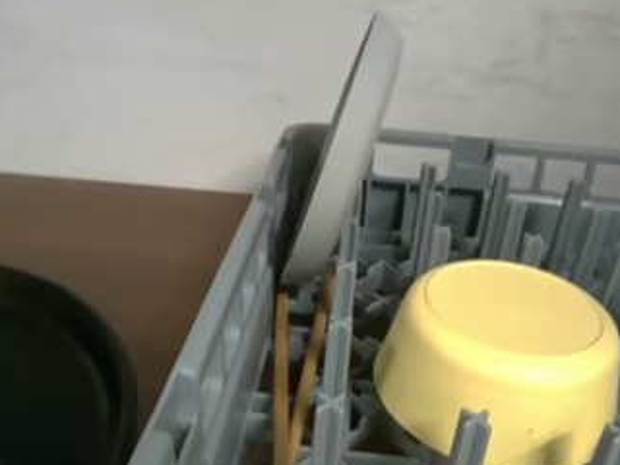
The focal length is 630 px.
(1) How far does point (x=510, y=394) lie from the point of view of this shot?
(A) 9.9 inches
(B) 21.4 inches
Solution: A
(2) How far is point (x=504, y=266) from point (x=547, y=349)?
(A) 0.7 inches
(B) 1.4 inches
(C) 2.9 inches
(D) 0.3 inches
Solution: C
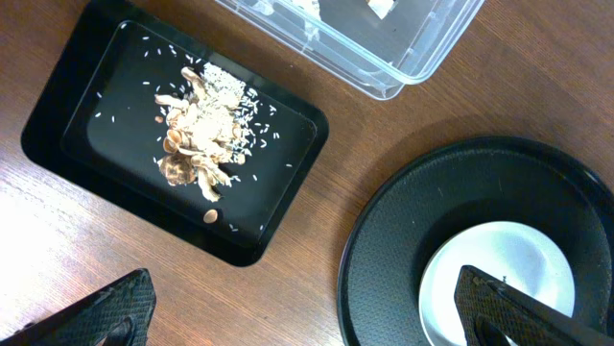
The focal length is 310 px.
(3) How far does point (x=59, y=319) lie from the point of view of this shot?
(A) 1.5 inches
(B) 4.3 inches
(C) 2.5 inches
Solution: C
(4) How far is point (x=407, y=251) from point (x=59, y=319)?
(A) 2.0 inches
(B) 14.3 inches
(C) 3.9 inches
(D) 7.5 inches
Solution: B
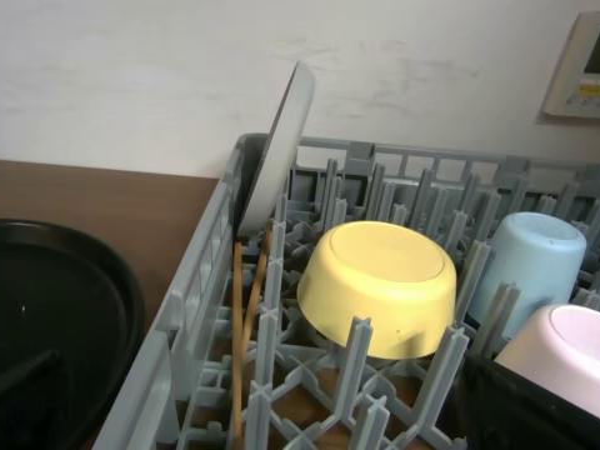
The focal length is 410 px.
(5) How far does point (x=418, y=168) lie from the point of view of this shot?
(A) 10.6 inches
(B) 5.2 inches
(C) 21.8 inches
Solution: C
(6) How far is point (x=179, y=218) from point (x=294, y=49)?
(A) 6.4 inches
(B) 10.8 inches
Solution: B
